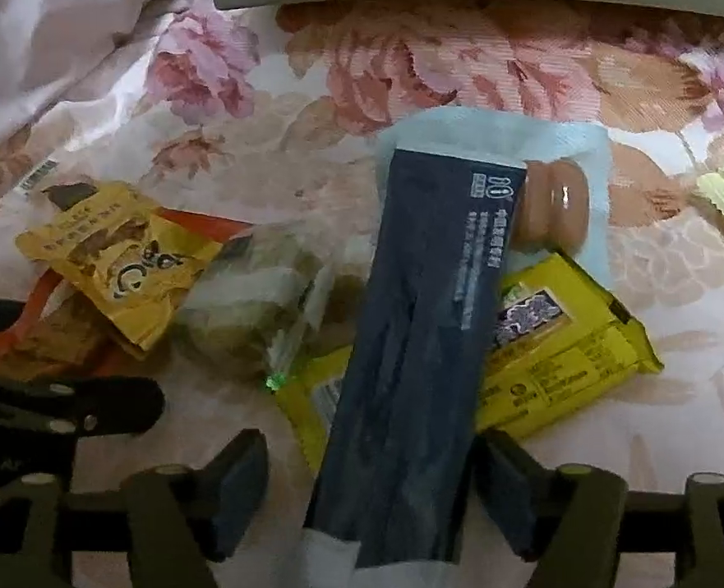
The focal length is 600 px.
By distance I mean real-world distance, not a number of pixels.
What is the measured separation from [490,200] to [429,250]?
0.073 feet

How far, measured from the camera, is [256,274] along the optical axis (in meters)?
0.195

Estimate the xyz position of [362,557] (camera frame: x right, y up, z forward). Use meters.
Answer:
(0.000, -0.054, 0.116)

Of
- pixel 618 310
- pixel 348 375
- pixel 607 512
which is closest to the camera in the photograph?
pixel 607 512

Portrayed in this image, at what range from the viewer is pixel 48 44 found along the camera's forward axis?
351 mm

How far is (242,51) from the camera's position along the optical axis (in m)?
0.351

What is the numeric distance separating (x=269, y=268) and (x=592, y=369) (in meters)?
0.106

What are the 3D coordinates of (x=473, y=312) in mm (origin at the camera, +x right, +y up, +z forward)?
(27, -4, 144)

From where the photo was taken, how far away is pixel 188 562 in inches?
2.63

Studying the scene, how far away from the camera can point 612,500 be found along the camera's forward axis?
0.269 ft

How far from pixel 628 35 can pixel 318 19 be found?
17.1 centimetres

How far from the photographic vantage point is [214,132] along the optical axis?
34.3 cm

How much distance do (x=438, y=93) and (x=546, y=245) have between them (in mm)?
135

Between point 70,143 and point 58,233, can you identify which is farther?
point 70,143

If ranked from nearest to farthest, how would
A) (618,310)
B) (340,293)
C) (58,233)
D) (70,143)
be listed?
1. (618,310)
2. (340,293)
3. (58,233)
4. (70,143)

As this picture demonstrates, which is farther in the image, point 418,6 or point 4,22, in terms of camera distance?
point 4,22

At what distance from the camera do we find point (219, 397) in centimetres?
19.8

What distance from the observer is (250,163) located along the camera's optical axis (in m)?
0.314

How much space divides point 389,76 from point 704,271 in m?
0.190

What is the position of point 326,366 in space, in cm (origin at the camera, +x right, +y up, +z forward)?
(-1.1, -2.2, 18.3)

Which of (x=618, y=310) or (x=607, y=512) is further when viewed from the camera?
(x=618, y=310)

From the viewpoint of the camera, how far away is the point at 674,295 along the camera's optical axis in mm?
195

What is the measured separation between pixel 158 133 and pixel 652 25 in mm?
276
